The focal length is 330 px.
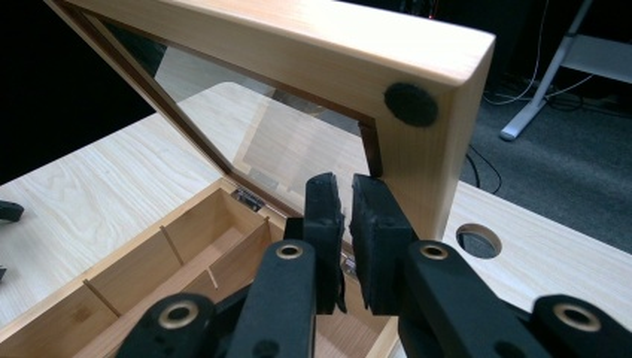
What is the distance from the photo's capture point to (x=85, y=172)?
47.0 centimetres

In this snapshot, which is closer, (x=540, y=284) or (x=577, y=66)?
(x=540, y=284)

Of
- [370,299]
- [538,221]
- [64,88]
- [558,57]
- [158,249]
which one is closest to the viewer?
[370,299]

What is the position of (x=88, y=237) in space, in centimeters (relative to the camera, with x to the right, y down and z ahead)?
(-27.0, 7.1, 38.4)

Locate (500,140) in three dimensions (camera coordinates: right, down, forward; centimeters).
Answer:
(82.6, -16.9, 144.2)

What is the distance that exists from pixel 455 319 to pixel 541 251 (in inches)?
15.05

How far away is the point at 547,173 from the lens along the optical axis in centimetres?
128.1

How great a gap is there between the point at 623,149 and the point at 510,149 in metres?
0.47

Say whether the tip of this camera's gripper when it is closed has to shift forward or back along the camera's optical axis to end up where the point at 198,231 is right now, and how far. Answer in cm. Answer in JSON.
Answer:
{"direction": "forward", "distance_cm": 22.6}

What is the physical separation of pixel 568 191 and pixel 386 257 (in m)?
1.47

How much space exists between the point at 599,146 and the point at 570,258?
1.44 m

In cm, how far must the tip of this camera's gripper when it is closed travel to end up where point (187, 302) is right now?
6.4

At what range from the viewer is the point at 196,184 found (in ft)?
1.46

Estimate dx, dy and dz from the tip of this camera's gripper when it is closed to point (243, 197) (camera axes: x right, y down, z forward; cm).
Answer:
(-8.0, 1.2, 21.2)

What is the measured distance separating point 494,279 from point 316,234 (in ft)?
1.07

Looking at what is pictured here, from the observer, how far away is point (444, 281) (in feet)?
0.20

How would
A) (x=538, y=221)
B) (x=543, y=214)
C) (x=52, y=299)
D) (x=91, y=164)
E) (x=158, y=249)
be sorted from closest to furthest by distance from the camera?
(x=52, y=299) < (x=158, y=249) < (x=538, y=221) < (x=91, y=164) < (x=543, y=214)

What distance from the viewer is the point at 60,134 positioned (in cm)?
92.5

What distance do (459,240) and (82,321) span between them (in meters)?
0.39

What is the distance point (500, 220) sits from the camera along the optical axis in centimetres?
38.8

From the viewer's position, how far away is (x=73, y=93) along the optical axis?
3.007 ft

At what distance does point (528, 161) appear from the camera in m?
1.33

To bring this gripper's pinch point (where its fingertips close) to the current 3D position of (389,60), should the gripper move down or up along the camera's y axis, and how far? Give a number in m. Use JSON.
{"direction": "up", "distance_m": 0.030}

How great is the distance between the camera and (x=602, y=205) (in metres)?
1.16

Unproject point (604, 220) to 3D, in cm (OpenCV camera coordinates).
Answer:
(99.7, 14.3, 111.0)

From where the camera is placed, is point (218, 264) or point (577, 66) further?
point (577, 66)

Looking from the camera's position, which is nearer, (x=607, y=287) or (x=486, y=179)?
(x=607, y=287)
